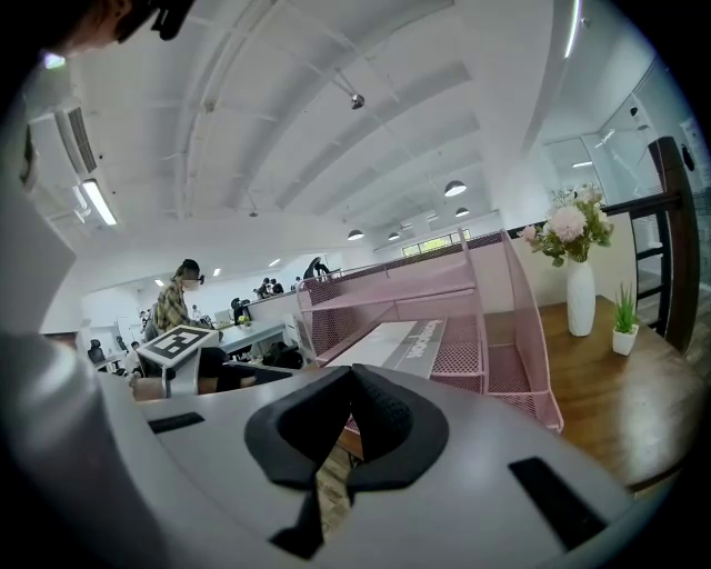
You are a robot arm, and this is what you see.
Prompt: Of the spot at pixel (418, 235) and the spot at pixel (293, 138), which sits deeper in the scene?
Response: spot at pixel (418, 235)

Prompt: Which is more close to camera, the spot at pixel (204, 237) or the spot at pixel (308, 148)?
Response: spot at pixel (308, 148)

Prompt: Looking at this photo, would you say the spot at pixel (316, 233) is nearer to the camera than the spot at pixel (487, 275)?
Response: no

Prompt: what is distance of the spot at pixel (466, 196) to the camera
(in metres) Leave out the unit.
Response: 4.87

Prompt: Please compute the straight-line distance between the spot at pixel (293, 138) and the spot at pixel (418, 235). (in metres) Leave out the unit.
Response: 4.98

